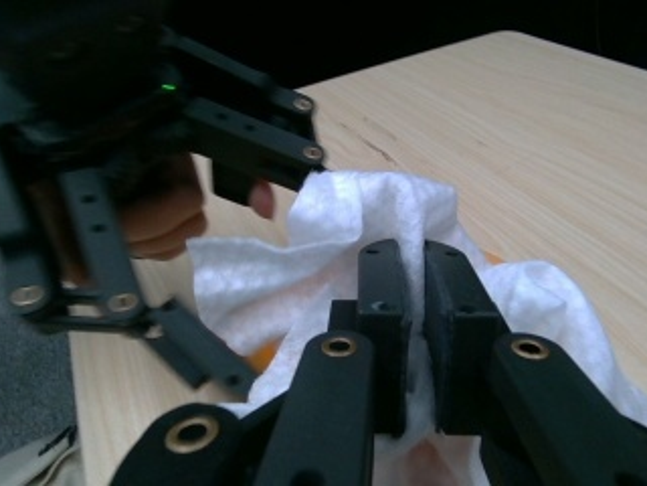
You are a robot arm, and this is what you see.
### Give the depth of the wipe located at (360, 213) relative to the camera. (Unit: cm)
Somewhere near 11.6 cm.

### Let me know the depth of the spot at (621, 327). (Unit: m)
Roughly 0.223 m.

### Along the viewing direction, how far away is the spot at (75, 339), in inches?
The spot at (75, 339) sits about 10.7 in away.

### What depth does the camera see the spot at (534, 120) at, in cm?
The depth is 40.1 cm.

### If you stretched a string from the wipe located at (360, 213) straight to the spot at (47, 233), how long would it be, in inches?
Around 3.6 in, point to point.

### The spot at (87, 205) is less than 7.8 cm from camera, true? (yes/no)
no

